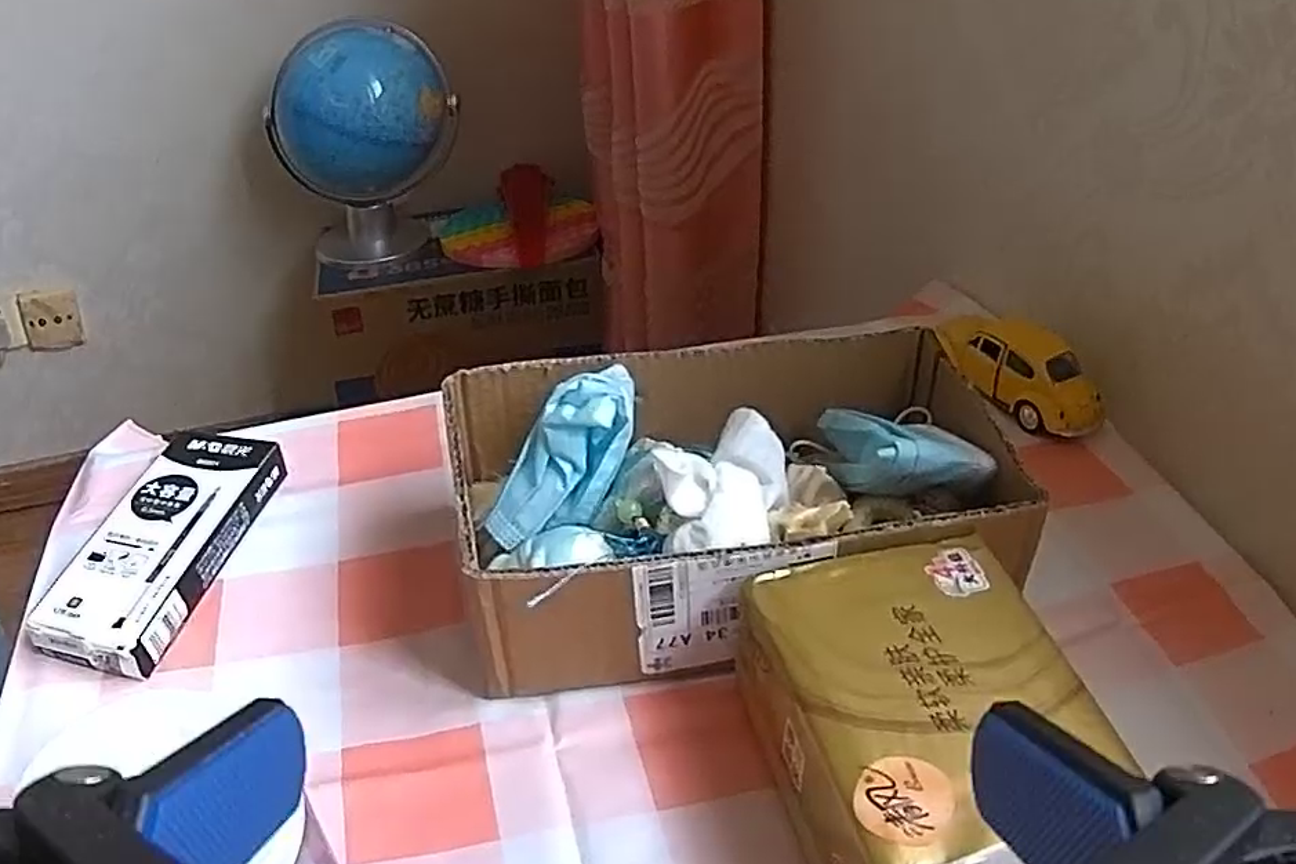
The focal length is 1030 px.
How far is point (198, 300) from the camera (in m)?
1.31
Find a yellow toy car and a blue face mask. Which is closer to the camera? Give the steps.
Yellow toy car: at (1022, 365), depth ≈ 52.5 cm
Blue face mask: at (562, 476), depth ≈ 42.6 cm
Comparison: 42.6 < 52.5
Closer to the camera: blue face mask
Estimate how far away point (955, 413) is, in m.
0.45
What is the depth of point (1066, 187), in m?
0.54
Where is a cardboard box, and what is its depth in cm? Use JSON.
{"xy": [623, 620], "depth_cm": 37.0}
